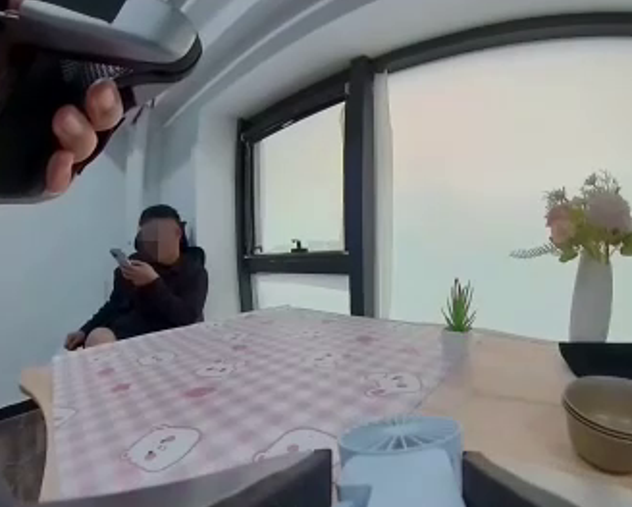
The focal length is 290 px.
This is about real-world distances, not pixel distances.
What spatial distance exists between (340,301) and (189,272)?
77.6cm

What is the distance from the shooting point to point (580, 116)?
689 millimetres

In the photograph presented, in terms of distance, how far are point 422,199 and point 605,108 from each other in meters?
0.74

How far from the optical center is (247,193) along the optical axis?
74.78 inches

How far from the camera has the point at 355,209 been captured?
123.1 centimetres

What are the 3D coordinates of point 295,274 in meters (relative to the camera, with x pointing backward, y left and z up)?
(-1.627, 0.112, -0.114)

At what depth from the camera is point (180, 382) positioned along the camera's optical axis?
44.1 cm

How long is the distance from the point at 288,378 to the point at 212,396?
0.11 m

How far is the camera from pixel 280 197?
1748 mm

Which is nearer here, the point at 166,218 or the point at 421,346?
the point at 421,346

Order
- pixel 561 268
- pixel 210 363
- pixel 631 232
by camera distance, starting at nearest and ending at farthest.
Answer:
pixel 631 232 < pixel 210 363 < pixel 561 268

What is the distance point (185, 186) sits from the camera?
188.0cm

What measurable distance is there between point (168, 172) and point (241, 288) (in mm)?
1028

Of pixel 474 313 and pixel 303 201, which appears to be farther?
pixel 303 201

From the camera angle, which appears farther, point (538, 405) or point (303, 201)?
point (303, 201)

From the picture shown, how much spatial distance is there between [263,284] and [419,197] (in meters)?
1.13

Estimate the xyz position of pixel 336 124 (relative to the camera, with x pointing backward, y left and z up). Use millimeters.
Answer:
(-1408, -77, 624)

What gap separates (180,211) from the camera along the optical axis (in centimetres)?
195.0

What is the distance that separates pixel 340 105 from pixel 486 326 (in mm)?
1203

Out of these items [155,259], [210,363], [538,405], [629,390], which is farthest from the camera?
[155,259]

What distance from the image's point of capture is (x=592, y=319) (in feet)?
1.12

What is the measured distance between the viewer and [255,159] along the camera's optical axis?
6.201 feet

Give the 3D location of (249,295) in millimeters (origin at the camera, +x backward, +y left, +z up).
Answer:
(-1936, 438, -267)
